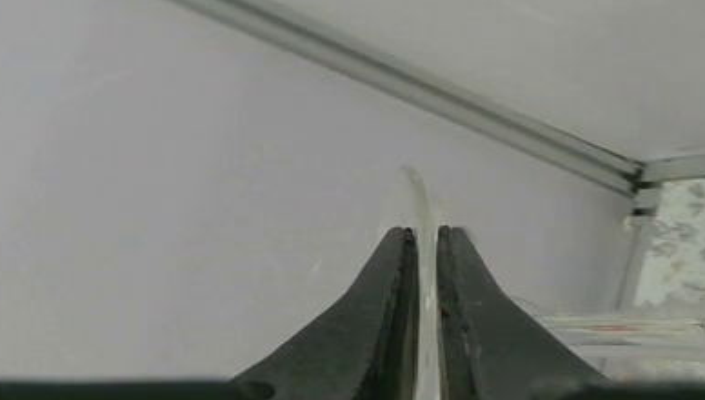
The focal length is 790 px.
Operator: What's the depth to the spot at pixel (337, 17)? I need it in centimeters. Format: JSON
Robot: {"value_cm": 67.5}
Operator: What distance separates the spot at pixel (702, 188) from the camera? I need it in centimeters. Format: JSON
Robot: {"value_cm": 67.9}
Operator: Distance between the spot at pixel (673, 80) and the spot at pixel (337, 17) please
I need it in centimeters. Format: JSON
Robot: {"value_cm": 28.4}
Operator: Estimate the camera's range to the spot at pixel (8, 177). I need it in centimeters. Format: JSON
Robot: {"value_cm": 66.3}
